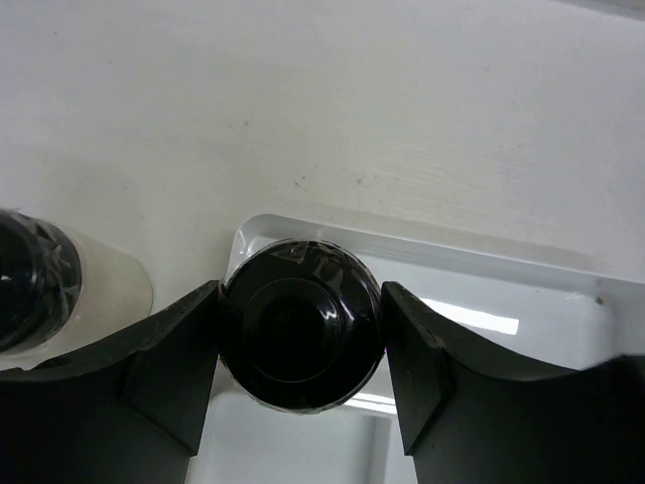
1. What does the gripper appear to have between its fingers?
A round, glossy black-topped object
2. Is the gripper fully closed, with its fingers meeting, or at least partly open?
Partly open
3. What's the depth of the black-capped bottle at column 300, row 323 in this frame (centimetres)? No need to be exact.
11 cm
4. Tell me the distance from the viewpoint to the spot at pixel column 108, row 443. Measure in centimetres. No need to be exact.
7 cm
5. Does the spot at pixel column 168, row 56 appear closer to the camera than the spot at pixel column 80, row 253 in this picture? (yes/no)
no
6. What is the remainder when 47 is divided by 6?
The remainder is 5 when 47 is divided by 6.
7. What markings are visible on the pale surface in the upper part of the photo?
Small dark specks
